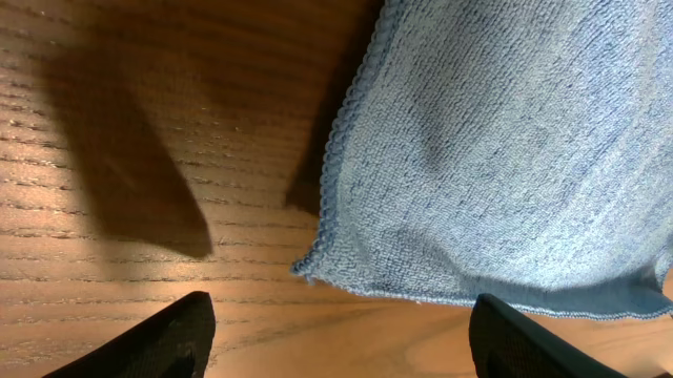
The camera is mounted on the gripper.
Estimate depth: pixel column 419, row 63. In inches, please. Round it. Approximately 4 inches.
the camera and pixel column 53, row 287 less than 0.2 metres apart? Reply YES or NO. YES.
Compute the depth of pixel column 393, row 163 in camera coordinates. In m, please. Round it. Approximately 0.11 metres.
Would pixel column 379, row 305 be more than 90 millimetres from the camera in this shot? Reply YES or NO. YES.
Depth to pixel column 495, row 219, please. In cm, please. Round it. Approximately 15 centimetres.
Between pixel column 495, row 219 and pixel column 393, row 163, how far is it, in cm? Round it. Approximately 7 centimetres.
